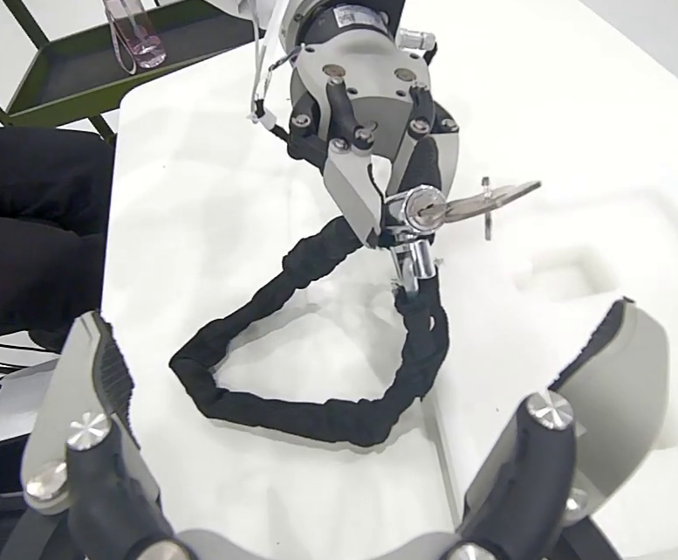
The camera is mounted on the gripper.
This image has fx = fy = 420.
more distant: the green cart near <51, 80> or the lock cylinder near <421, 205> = The green cart.
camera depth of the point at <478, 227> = 30.9 centimeters.
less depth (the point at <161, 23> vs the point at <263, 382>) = The point at <263, 382>.
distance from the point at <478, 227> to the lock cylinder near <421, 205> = 15.4 centimeters.
